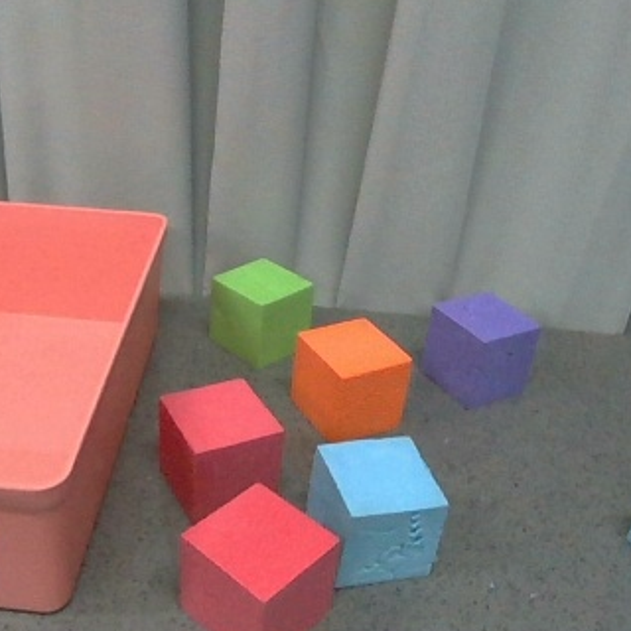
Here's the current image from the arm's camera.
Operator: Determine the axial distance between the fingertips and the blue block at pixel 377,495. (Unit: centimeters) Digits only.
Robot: 26.6
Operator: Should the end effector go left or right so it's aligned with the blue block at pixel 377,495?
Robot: right
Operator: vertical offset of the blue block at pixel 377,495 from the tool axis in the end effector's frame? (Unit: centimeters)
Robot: down by 20.2
